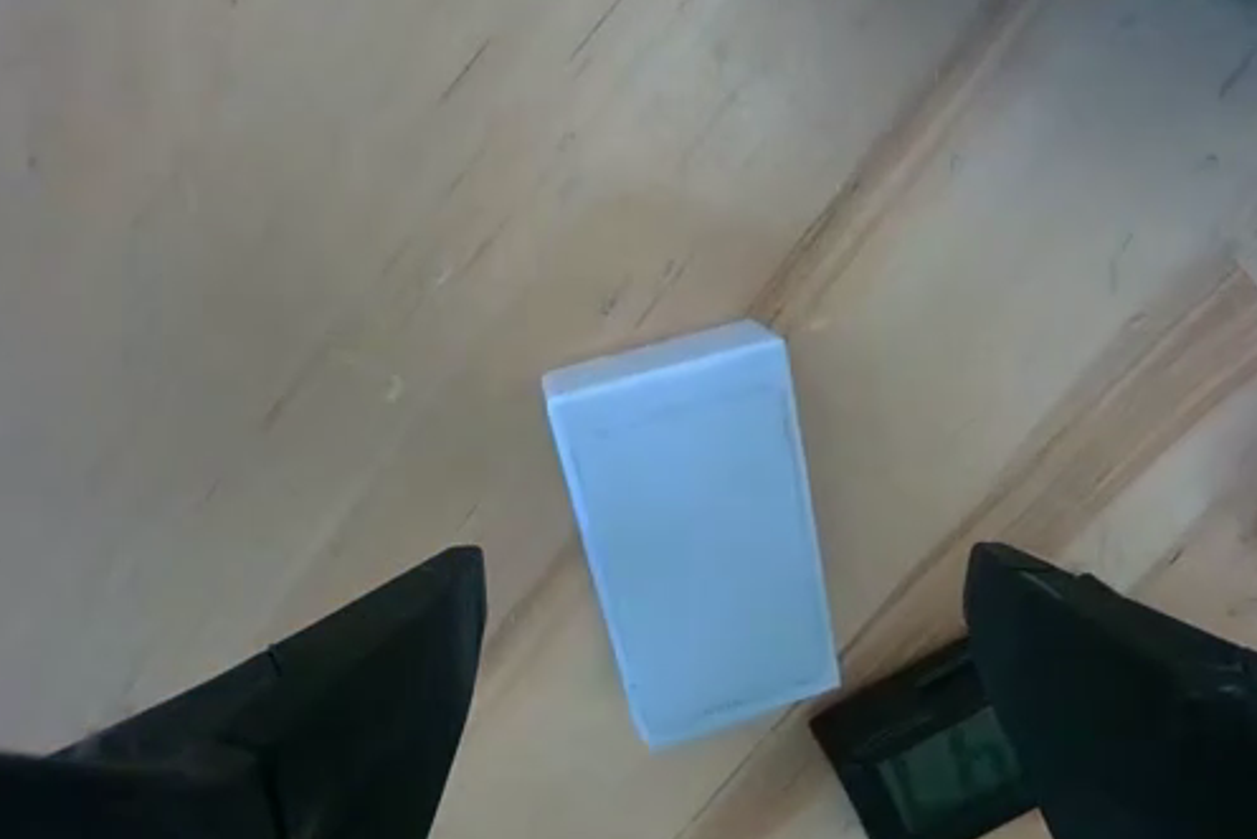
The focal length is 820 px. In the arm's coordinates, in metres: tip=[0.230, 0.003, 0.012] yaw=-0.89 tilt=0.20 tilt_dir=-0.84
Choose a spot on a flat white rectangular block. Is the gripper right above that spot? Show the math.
Flat white rectangular block: at (690, 558)
Going straight down, the gripper lands at: (711, 542)
Error right in the image ≈ -0.003 m
Error up in the image ≈ -0.002 m
Image right, in the arm's axes = (cos(yaw), sin(yaw)) = (cos(-0.89), sin(-0.89)) = (0.629, -0.777)
Image up, in the arm's axes = (-sin(yaw), cos(yaw)) = (0.777, 0.629)
Move = error right × image right + error up × image up = -0.003 × (0.629, -0.777) + (-0.002) × (0.777, 0.629) = (-0.003, 0.001) m
Goal = tip + move = (0.230, 0.003) + (-0.003, 0.001) = (0.227, 0.004) m
Distance to move = √((-0.003)² + 0.001²) = 0.003 m
Lined up (within 0.02 m)? 0.003 < 0.02, so yes
